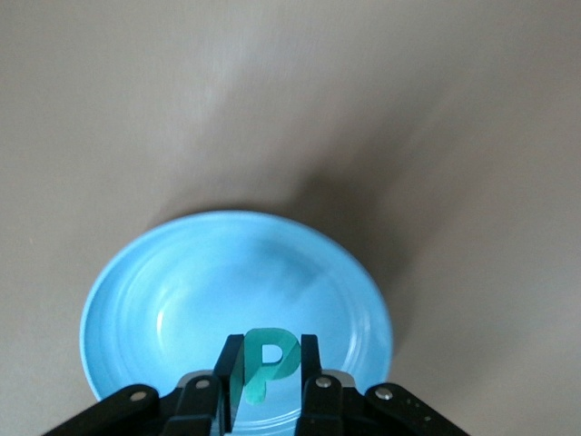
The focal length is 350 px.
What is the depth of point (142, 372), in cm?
24.5
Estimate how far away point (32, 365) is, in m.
0.250
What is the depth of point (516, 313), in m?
0.252
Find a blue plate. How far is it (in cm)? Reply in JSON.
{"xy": [211, 276], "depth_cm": 22.9}
